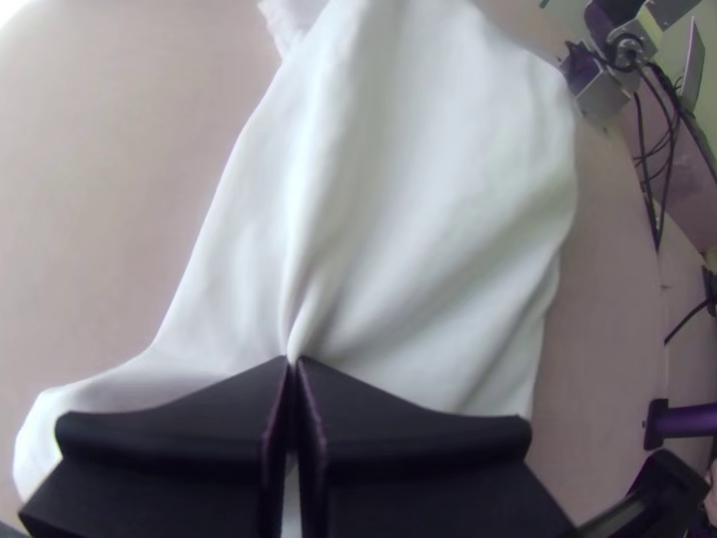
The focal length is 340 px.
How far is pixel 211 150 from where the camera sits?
0.158 m

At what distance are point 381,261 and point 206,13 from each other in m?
0.235

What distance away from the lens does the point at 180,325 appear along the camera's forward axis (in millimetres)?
116

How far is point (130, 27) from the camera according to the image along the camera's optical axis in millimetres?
170

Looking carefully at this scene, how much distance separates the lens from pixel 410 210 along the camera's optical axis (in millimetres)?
138

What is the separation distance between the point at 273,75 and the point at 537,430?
0.264m

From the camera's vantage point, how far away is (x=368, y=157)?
139mm

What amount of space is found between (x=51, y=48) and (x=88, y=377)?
26.6 cm

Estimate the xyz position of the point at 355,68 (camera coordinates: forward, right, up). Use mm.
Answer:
(139, 2, 92)

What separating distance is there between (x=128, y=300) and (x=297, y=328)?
0.081 m

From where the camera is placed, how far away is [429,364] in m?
0.129

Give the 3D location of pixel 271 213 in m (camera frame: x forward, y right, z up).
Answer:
(0.126, -0.033, 0.021)

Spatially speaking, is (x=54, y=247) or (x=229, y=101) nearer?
(x=54, y=247)

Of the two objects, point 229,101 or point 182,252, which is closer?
point 182,252

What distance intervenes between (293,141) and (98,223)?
10.3 cm

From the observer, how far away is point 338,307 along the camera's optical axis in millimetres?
121

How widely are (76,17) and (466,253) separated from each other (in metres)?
0.359

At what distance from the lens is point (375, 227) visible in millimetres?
133

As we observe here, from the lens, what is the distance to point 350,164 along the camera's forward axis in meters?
0.133

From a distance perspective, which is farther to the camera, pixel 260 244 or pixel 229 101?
pixel 229 101

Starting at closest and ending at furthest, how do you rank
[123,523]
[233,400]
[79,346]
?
1. [123,523]
2. [233,400]
3. [79,346]

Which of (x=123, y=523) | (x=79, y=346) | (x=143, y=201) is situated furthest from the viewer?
(x=143, y=201)

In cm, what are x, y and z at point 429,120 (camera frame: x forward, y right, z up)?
(15.4, 3.7, 7.2)
